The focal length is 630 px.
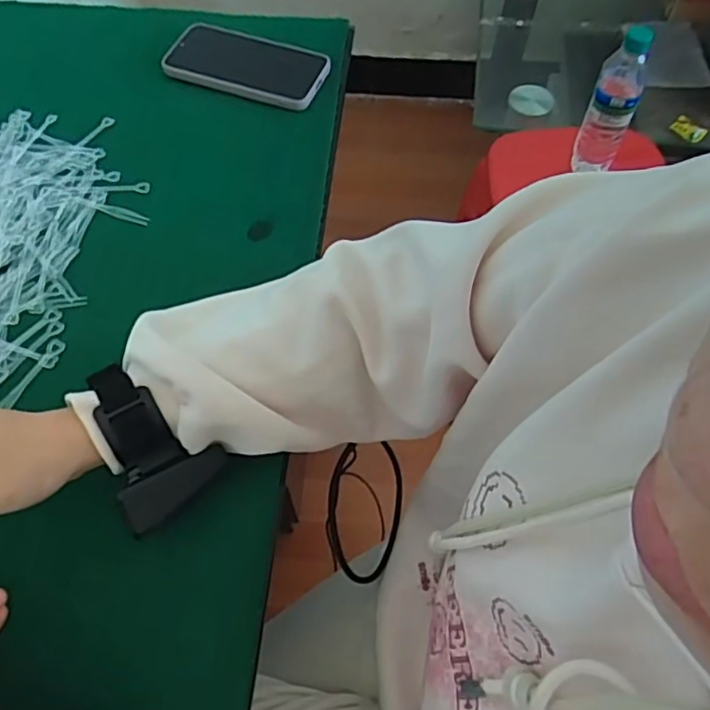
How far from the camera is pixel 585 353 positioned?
0.974 feet

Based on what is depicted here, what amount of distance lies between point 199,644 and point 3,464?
0.158 metres

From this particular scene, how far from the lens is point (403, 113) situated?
1653 millimetres

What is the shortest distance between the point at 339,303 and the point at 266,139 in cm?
30.1

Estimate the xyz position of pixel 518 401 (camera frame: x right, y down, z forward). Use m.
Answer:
(0.090, 0.026, 0.349)

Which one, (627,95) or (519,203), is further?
(627,95)

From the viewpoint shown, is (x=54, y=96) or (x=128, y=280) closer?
(x=128, y=280)

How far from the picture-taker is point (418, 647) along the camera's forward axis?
48.2 centimetres

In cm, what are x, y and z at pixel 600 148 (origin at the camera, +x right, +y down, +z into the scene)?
(35.3, -29.7, 91.3)

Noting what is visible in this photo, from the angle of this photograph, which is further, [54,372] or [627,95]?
[627,95]

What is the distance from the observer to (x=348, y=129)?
1559mm

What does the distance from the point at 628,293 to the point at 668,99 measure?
3.166ft

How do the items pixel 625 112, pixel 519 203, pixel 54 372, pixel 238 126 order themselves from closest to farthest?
pixel 519 203 < pixel 54 372 < pixel 238 126 < pixel 625 112

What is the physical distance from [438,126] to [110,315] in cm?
131.5

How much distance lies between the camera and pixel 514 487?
32.9cm

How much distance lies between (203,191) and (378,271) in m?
0.346

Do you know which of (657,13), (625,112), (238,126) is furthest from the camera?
(657,13)

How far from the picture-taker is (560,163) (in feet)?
3.368

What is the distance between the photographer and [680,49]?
3.671 feet

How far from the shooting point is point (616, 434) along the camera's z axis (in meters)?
0.279

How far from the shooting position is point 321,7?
1626 mm

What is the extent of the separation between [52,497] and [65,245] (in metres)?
0.239

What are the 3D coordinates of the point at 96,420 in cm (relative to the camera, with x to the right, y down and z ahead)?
(-15.3, 3.9, 37.5)
